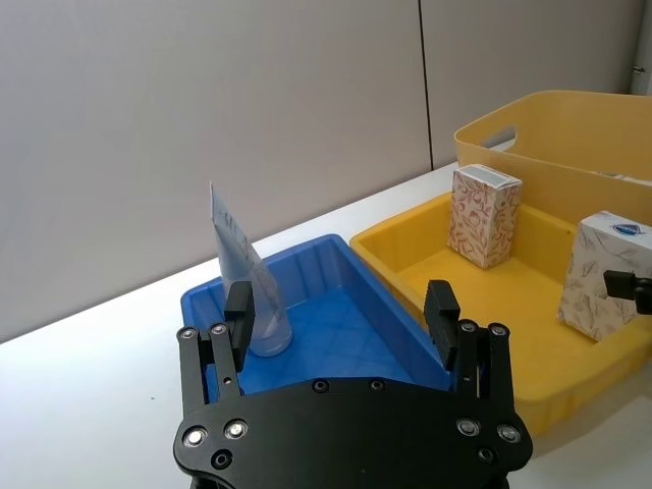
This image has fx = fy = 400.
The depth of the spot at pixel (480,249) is 42.3 centimetres.
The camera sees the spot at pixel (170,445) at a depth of 33.9 centimetres.
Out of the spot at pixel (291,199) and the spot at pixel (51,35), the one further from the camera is the spot at pixel (291,199).
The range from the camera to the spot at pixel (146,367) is 41.9 centimetres.
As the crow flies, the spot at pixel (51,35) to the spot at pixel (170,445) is 39.2 centimetres.
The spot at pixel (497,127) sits 48.9 centimetres from the camera.
